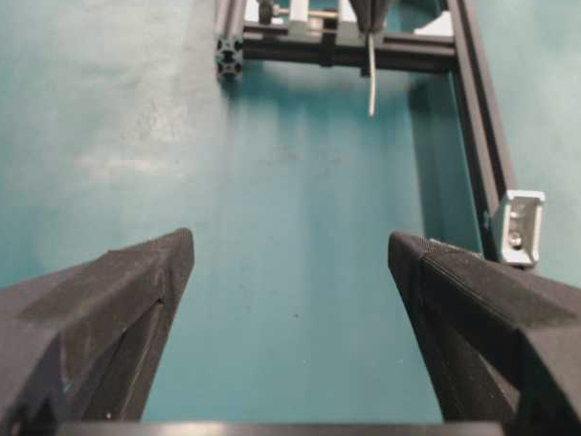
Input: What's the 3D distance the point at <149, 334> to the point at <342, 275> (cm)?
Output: 22.4
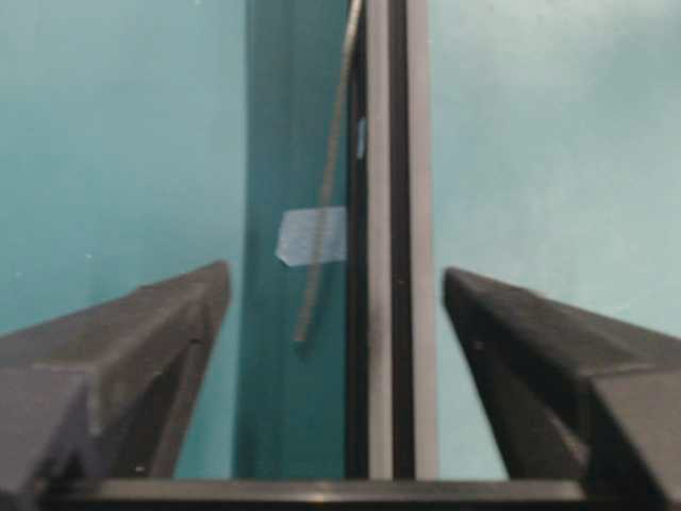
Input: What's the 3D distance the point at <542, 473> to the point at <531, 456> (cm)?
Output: 0.4
